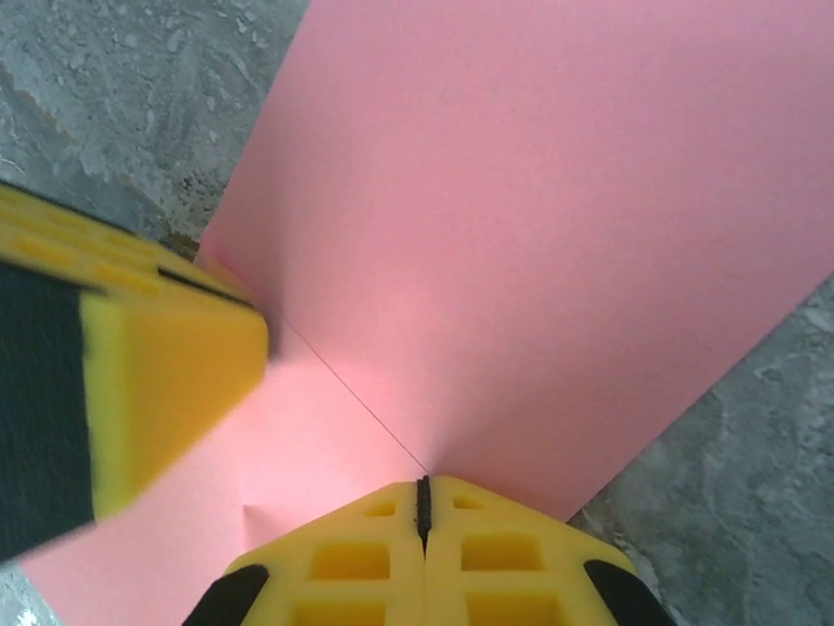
axial distance tip to the salmon-pink paper sheet at column 523, row 221: 0.010 m
the salmon-pink paper sheet at column 523, row 221 lateral side vs the fingertips: Right
Wrist camera up/down from the gripper's centerline toward the salmon-pink paper sheet at column 523, row 221: Up
